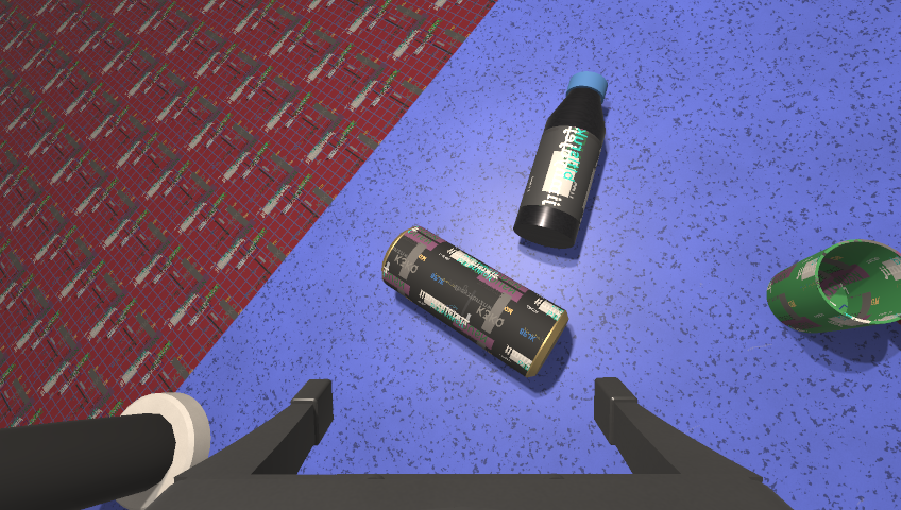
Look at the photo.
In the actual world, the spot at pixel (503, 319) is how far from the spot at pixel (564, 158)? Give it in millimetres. 123
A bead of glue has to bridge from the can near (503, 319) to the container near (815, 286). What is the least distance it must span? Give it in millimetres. 132
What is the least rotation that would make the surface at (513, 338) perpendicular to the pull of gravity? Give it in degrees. 21
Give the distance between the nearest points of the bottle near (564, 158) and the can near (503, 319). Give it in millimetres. 34
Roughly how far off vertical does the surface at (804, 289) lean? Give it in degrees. 0
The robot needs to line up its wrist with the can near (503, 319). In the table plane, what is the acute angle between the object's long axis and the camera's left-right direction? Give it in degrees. 34
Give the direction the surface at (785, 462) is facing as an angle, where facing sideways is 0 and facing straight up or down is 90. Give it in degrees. 90
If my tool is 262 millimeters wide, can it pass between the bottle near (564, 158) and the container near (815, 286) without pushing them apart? no
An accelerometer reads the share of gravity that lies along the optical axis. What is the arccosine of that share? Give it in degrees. 21
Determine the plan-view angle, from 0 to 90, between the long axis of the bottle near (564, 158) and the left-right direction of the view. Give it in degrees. 71
